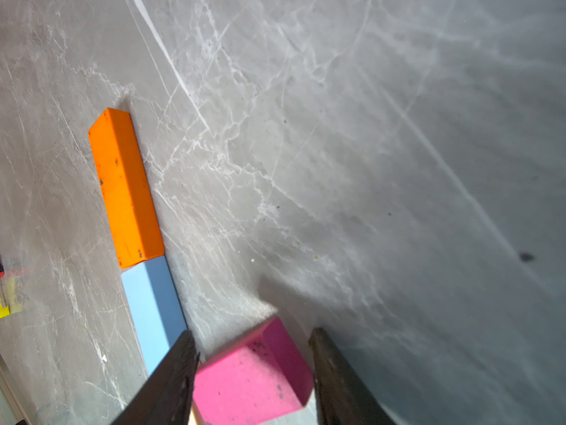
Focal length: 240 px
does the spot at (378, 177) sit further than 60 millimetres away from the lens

yep

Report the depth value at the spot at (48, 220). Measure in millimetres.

217 millimetres

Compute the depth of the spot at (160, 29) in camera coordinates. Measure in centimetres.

12.4 centimetres

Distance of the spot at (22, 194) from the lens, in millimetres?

246 millimetres

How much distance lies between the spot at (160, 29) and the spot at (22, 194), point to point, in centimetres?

28.1 centimetres

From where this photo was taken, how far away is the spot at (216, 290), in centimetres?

12.4 centimetres

